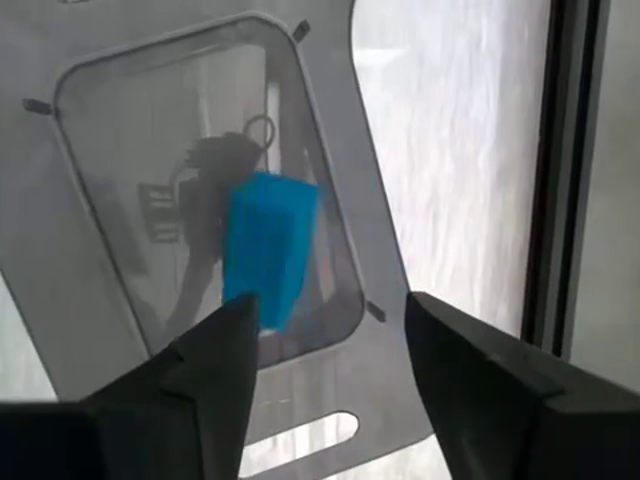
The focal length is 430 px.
In this image, the blue block at column 264, row 247 sits on the gripper's left.
Along the camera's viewing axis, the blue block at column 264, row 247 is 0.204 m out.
